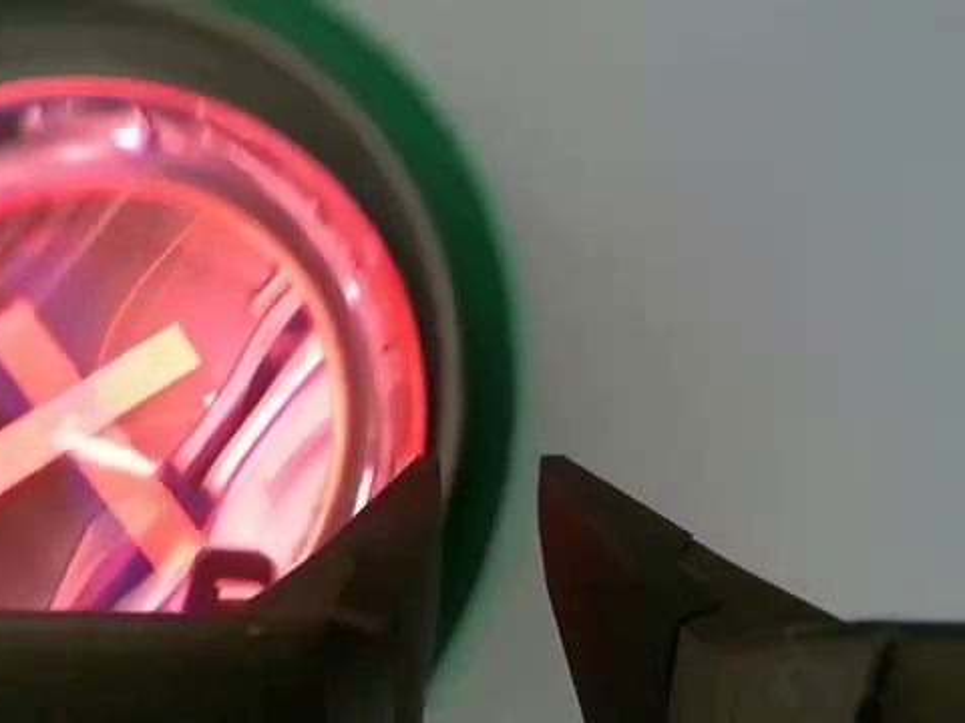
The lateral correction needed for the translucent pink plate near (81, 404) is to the left.
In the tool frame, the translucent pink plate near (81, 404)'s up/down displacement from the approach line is 3 millimeters up.
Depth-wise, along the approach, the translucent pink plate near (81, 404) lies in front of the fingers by 26 millimeters.
